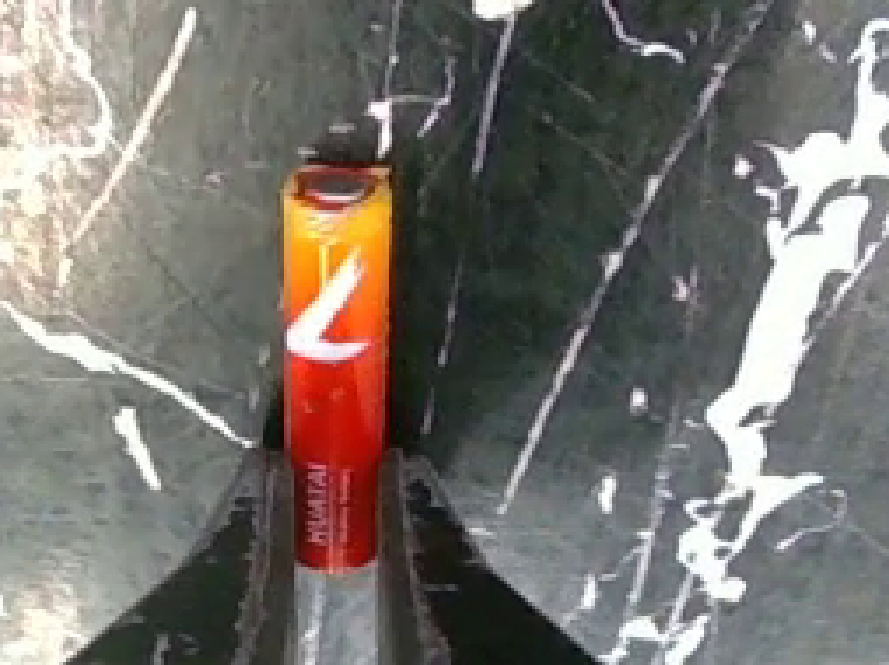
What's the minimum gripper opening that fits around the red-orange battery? 1.0 centimetres
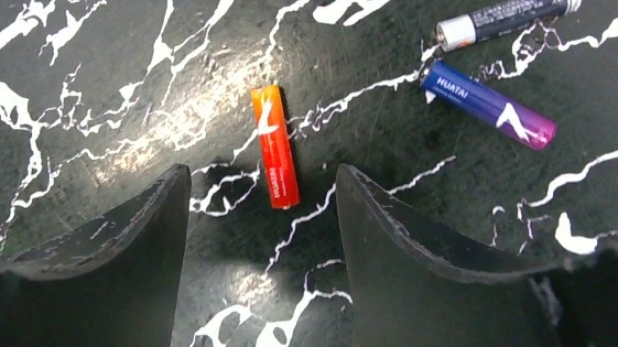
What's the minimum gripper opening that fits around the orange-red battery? 1.0 centimetres
